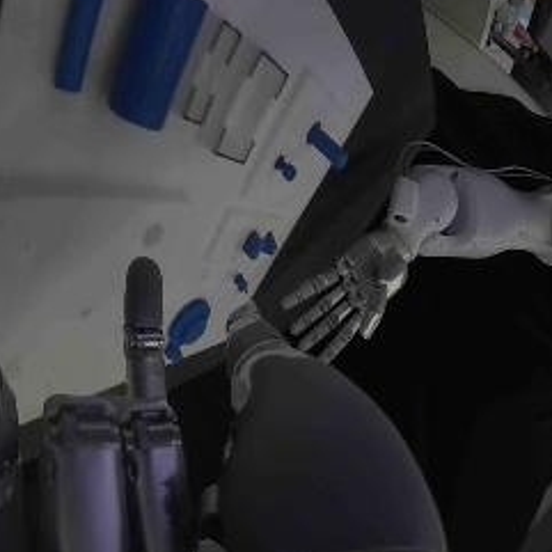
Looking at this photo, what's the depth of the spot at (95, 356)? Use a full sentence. In camera coordinates, the spot at (95, 356) has a depth of 0.259 metres.
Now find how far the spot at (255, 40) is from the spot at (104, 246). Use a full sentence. Measured in 3D, the distance from the spot at (104, 246) to the spot at (255, 40) is 0.157 metres.
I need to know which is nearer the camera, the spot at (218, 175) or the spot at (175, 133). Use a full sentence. Of the spot at (175, 133) and the spot at (218, 175), the one nearer the lens is the spot at (175, 133).
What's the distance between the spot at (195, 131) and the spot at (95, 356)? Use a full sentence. Measured in 3D, the distance from the spot at (195, 131) to the spot at (95, 356) is 0.192 metres.
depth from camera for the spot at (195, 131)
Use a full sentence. The camera is separated from the spot at (195, 131) by 0.215 metres.
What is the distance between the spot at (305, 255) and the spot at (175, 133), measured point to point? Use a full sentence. The real-world distance between the spot at (305, 255) and the spot at (175, 133) is approximately 0.383 metres.
